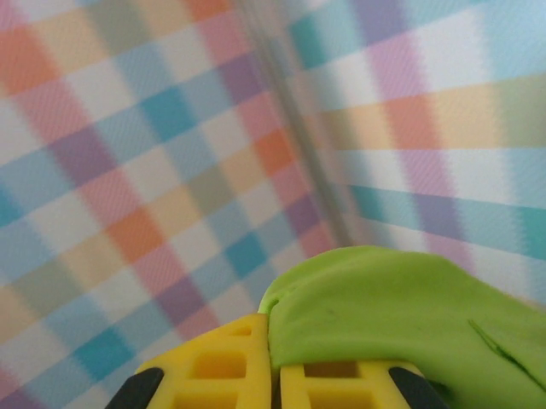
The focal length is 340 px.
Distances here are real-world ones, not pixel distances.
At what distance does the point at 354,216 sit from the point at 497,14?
0.512m

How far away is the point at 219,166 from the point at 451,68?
0.458 meters

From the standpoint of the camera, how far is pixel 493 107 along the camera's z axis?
40.9 cm

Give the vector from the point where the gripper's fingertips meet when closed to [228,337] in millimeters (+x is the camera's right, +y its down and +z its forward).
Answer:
(-11, -5, -18)

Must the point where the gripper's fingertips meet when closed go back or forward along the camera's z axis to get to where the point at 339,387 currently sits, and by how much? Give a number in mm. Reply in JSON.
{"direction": "back", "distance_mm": 35}

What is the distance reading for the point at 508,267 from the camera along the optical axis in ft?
1.708

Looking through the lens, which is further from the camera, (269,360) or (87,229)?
(87,229)

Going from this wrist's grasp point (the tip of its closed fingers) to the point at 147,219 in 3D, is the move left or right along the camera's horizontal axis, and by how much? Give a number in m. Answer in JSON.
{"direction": "left", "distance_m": 0.243}

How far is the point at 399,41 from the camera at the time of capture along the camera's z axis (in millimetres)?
462

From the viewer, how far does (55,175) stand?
58.2 centimetres

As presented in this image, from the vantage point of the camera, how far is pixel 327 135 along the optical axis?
2.358ft

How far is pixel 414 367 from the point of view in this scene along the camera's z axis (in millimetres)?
63

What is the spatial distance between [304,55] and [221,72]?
0.174 metres

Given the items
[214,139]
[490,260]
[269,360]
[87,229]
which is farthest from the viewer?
[214,139]

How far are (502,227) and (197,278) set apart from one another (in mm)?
569

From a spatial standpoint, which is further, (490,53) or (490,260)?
(490,260)

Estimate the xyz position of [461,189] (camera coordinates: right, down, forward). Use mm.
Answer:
(296, -25, 514)

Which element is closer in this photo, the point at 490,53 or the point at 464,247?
the point at 490,53

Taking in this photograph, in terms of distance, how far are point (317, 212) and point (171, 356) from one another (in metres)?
0.800

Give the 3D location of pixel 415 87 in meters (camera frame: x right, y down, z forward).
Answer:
(0.212, -0.171, 0.481)

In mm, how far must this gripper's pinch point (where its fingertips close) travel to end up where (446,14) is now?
452

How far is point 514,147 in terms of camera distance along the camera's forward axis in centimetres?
41.5

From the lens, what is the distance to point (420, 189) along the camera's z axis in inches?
22.94

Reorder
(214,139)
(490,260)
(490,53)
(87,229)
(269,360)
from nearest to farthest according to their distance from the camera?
(269,360) < (490,53) < (490,260) < (87,229) < (214,139)

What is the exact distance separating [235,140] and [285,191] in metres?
0.172

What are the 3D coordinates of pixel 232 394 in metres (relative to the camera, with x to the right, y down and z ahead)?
(-0.006, 0.033, 0.058)

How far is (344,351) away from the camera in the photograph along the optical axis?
69mm
